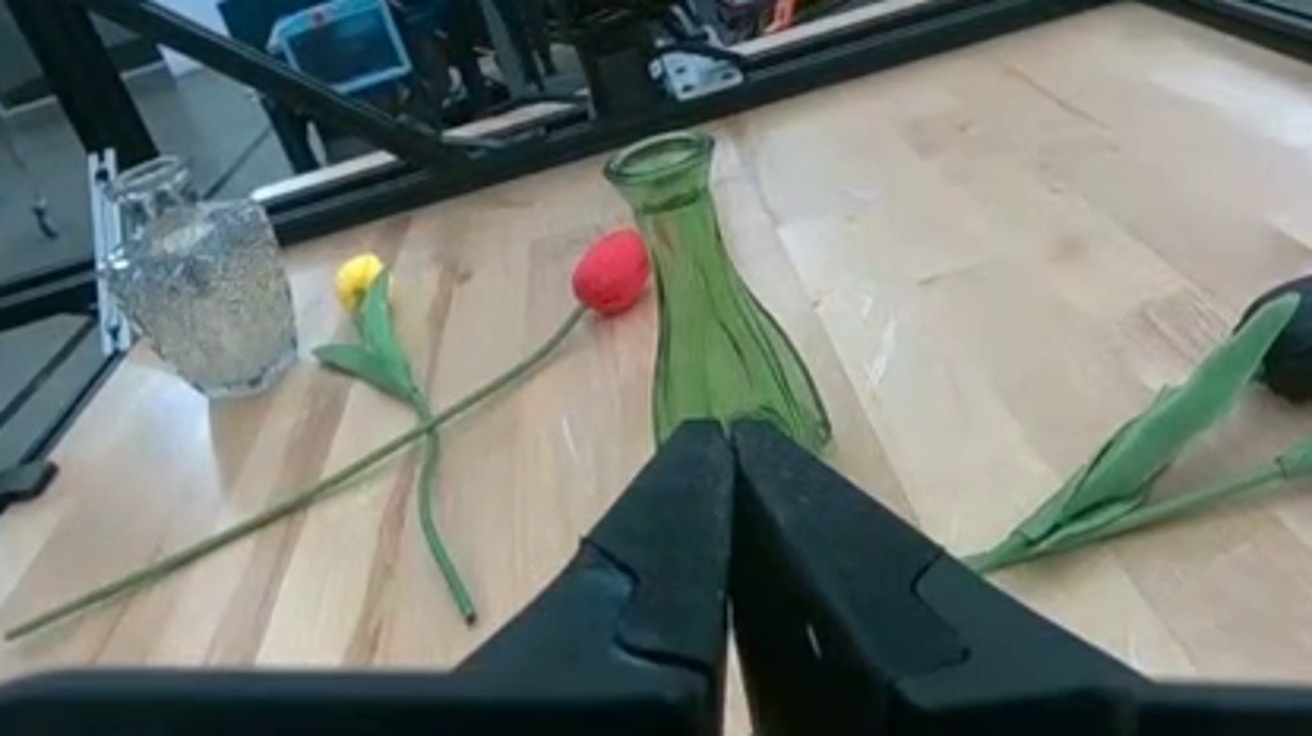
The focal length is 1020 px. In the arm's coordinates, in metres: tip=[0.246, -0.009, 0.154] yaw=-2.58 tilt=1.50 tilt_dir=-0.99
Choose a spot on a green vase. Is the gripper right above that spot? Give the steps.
Green vase: at (709, 307)
Going straight down, the gripper lands: below the image
Offset right in the image ≈ -0.015 m
Offset up in the image ≈ 0.211 m
Image right, in the arm's axes = (cos(yaw), sin(yaw)) = (cos(-2.58), sin(-2.58)) = (-0.846, -0.533)
Image up, in the arm's axes = (-sin(yaw), cos(yaw)) = (0.533, -0.846)
Move = offset right × image right + offset up × image up = -0.015 × (-0.846, -0.533) + 0.211 × (0.533, -0.846) = (0.125, -0.171) m
Goal = tip + move = (0.246, -0.009) + (0.125, -0.171) = (0.371, -0.180) m
Distance to move = √(0.125² + (-0.171)²) = 0.212 m
Lined up (within 0.02 m)? 0.212 ≥ 0.02, so no
